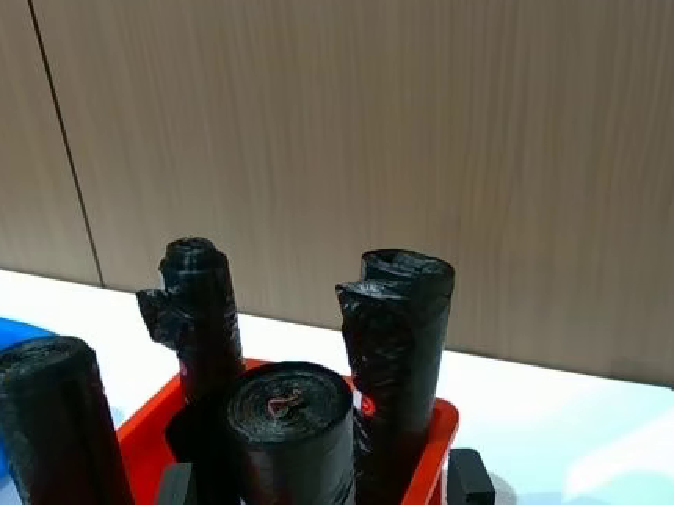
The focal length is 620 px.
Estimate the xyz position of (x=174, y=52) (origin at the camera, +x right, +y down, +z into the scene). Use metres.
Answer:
(-0.139, -0.171, 0.530)

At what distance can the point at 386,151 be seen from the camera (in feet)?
1.594

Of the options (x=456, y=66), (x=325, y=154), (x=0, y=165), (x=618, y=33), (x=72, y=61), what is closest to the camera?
(x=618, y=33)

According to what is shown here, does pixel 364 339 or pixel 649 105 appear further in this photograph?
pixel 649 105

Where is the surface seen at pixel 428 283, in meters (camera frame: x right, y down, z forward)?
(0.042, 0.014, 0.289)

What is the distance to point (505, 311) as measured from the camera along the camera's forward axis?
0.498 metres

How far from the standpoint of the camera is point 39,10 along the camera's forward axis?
0.571 meters

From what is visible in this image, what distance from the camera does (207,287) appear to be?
0.336 meters

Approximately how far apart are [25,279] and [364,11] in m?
0.518

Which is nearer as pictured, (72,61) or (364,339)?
(364,339)

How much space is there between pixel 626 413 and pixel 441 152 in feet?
0.755

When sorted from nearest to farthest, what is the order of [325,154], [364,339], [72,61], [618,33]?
[364,339] < [618,33] < [325,154] < [72,61]

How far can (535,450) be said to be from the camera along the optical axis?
0.414 meters

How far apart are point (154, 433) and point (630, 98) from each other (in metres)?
0.362

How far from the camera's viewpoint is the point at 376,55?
1.507 ft

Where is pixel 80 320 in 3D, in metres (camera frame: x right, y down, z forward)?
(-0.265, 0.070, 0.623)

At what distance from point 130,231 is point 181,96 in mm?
167

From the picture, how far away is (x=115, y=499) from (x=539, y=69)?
36.1 centimetres

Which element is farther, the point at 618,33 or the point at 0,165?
the point at 0,165

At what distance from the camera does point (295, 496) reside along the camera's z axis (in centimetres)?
19.4

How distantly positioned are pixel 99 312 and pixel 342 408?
0.500 m

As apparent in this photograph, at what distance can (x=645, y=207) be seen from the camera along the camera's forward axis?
42.6 cm

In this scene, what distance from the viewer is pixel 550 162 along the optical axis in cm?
43.9
